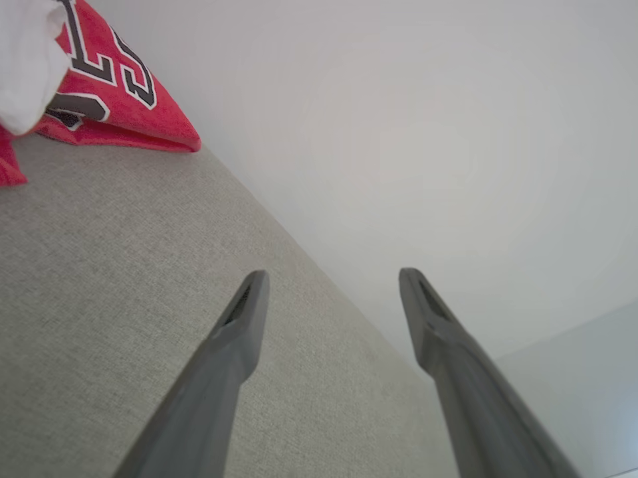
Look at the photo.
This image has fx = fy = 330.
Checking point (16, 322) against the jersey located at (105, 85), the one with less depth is point (16, 322).
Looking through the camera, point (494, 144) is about 48.3 cm away.
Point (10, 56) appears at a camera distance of 18.1 cm.
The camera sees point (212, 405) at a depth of 6.6 cm.
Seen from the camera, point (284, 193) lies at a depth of 55.4 cm.
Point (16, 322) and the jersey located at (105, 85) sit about 16.7 cm from each other.
